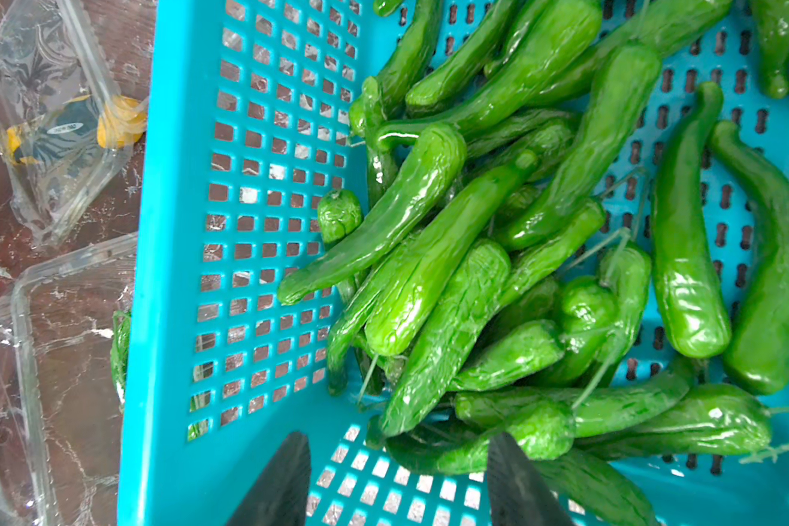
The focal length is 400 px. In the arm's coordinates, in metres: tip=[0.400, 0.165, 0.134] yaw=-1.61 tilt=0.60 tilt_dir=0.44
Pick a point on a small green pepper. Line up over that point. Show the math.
Small green pepper: at (687, 284)
Going straight down, the gripper lands at: (457, 359)
Error right in the image ≈ 0.094 m
Error up in the image ≈ 0.032 m
Image right, in the arm's axes = (cos(yaw), sin(yaw)) = (cos(-1.61), sin(-1.61)) = (-0.039, -0.999)
Image up, in the arm's axes = (-sin(yaw), cos(yaw)) = (0.999, -0.039)
Move = error right × image right + error up × image up = 0.094 × (-0.039, -0.999) + 0.032 × (0.999, -0.039) = (0.028, -0.095) m
New position = tip + move = (0.400, 0.165) + (0.028, -0.095) = (0.428, 0.070) m
Length of the move = √(0.028² + (-0.095)²) = 0.099 m
Lined up before the move (within 0.02 m)? 0.099 ≥ 0.02, so no
